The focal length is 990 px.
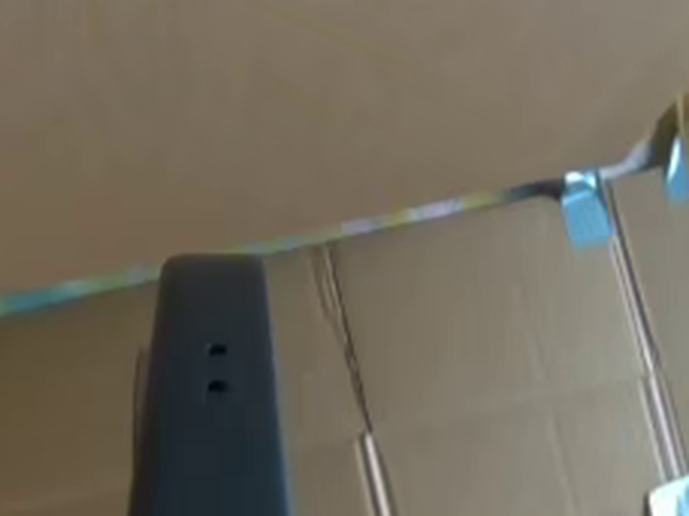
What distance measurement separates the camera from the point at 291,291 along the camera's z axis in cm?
107.1

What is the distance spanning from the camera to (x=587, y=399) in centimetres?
105.0

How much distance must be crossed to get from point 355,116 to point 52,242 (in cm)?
30.2

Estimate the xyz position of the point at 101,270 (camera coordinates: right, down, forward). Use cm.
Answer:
(-25.2, 1.2, 99.6)

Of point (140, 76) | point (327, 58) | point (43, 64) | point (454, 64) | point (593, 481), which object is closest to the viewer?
point (43, 64)

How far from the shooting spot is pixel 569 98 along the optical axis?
0.827 m

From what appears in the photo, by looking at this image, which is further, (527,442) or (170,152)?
(527,442)

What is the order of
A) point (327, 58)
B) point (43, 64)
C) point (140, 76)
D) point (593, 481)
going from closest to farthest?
point (43, 64)
point (140, 76)
point (327, 58)
point (593, 481)

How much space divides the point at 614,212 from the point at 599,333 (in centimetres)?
12.9

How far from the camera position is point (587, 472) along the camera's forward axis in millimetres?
1037

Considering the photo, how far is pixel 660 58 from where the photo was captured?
79.5 centimetres

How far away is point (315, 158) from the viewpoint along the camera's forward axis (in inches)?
32.03

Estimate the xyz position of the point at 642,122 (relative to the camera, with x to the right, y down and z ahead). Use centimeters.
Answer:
(27.0, -12.3, 96.1)

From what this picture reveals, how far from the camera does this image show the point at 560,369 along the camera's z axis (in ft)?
3.461

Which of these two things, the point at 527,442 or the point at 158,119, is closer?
the point at 158,119

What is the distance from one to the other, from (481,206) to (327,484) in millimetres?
339

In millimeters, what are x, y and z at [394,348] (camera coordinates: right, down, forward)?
(50, 98, 1059)

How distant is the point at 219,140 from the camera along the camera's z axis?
711 millimetres

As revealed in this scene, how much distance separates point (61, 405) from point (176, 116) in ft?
1.730

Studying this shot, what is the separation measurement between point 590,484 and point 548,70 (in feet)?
1.563

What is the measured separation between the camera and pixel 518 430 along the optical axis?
104.4cm

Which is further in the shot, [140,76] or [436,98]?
[436,98]

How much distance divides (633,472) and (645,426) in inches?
1.91
